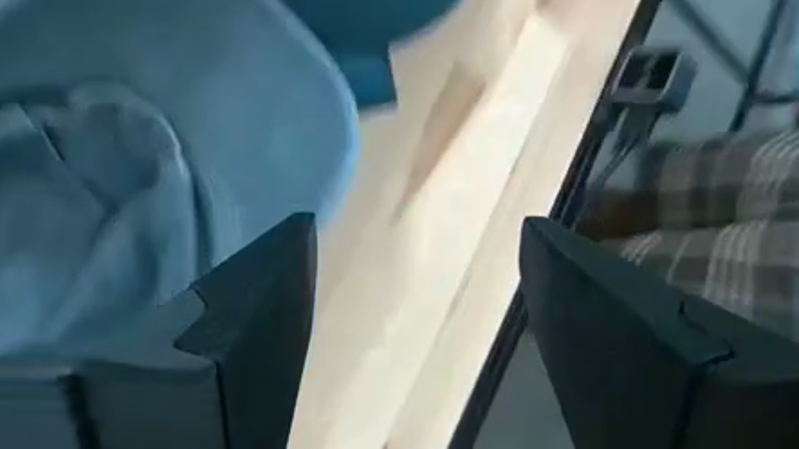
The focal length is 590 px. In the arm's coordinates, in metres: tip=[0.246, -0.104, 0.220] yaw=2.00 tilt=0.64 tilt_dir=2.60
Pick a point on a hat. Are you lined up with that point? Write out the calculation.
Hat: pixel (123, 123)
Where the gripper would land, going straight down: (187, 184)
Error right in the image ≈ -0.024 m
Error up in the image ≈ 0.029 m
Image right, in the arm's axes = (cos(yaw), sin(yaw)) = (cos(2.00), sin(2.00)) = (-0.416, 0.909)
Image up, in the arm's axes = (-sin(yaw), cos(yaw)) = (-0.909, -0.416)
Move = error right × image right + error up × image up = -0.024 × (-0.416, 0.909) + 0.029 × (-0.909, -0.416) = (-0.016, -0.034) m
New position = tip + move = (0.246, -0.104) + (-0.016, -0.034) = (0.230, -0.138) m
Distance to move = √((-0.016)² + (-0.034)²) = 0.038 m
Lined up (within 0.02 m)? 0.038 ≥ 0.02, so no
